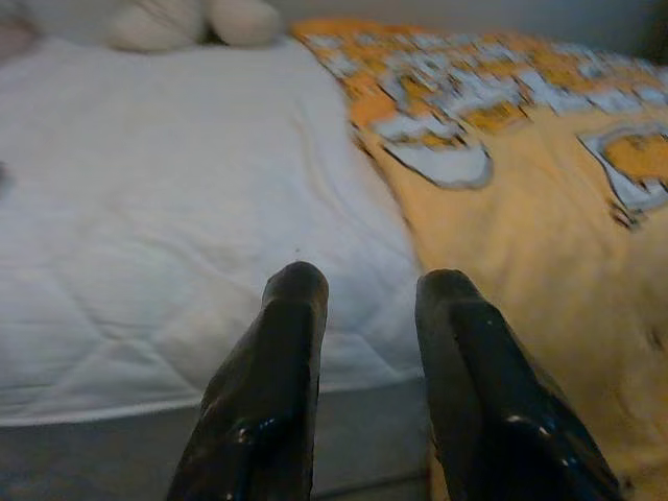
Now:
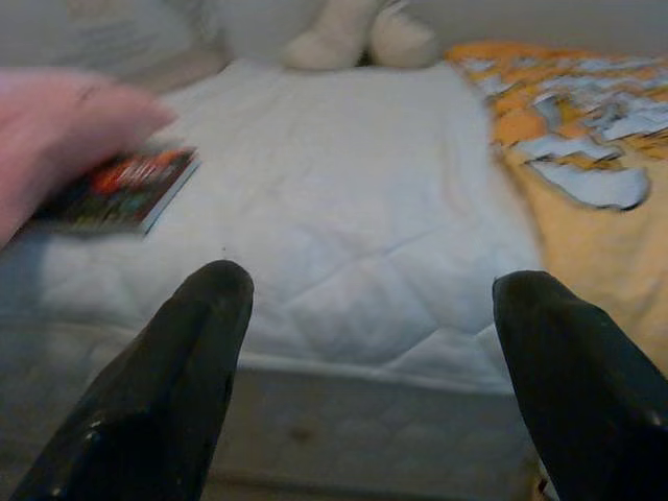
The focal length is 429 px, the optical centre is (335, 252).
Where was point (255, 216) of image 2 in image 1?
[96, 238]
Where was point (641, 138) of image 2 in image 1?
[477, 115]
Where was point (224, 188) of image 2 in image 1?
[51, 206]
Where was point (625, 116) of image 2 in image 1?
[460, 93]
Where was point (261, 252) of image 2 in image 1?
[111, 281]
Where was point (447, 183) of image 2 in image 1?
[310, 173]
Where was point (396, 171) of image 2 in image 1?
[255, 165]
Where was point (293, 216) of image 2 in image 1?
[145, 232]
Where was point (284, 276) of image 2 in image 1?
[144, 306]
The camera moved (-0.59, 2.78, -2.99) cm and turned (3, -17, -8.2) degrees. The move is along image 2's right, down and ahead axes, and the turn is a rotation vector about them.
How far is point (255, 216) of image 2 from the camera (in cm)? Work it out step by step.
Match in image 1: (96, 238)
Lens distortion: small
Corrected for the turn = (96, 238) rotated by (-3, 17, 8.2) degrees = (245, 239)
Shift in y = 239 - 216 = 23 px
Pixels from centre = 239 - 252 = -13 px
Depth = (focal length * move down - pixels from centre * move ahead) / shift = (429 * 2.78 - (-13) * (-2.99)) / 23 = (1192.62 - 38.87) / 23 = 1153.75 / 23 = 50.2 cm
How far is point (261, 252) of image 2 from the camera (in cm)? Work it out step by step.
Match in image 1: (111, 281)
Lens distortion: small
Corrected for the turn = (111, 281) rotated by (-3, 17, 8.2) degrees = (251, 279)
Shift in y = 279 - 252 = 27 px
Pixels from centre = 279 - 252 = 27 px
Depth = (focal length * move down - pixels from centre * move ahead) / shift = (429 * 2.78 - 27 * (-2.99)) / 27 = (1192.62 - (-80.73)) / 27 = 1273.35 / 27 = 47.2 cm
